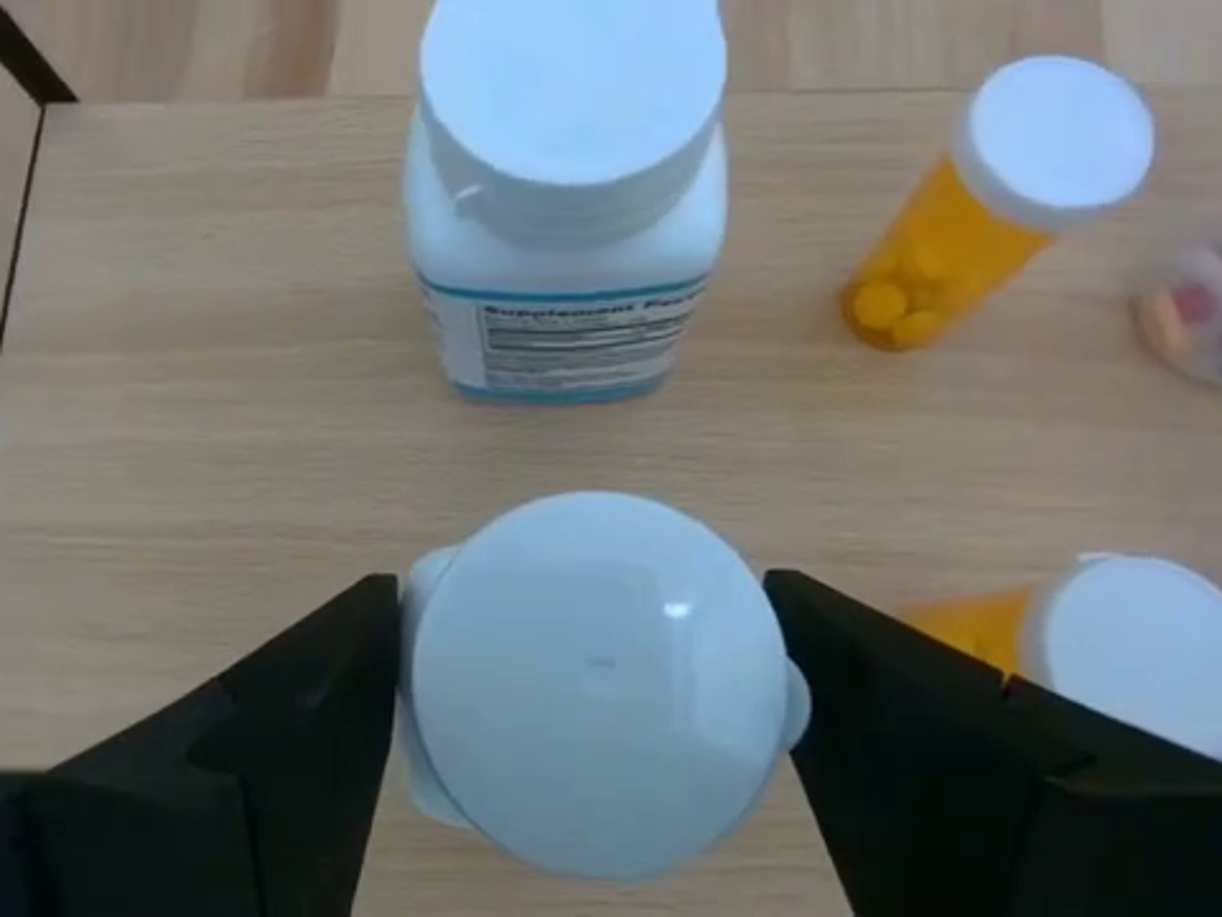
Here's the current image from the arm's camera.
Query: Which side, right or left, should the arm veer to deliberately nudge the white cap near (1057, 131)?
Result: Right
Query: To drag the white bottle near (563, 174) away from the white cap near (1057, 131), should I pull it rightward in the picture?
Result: No
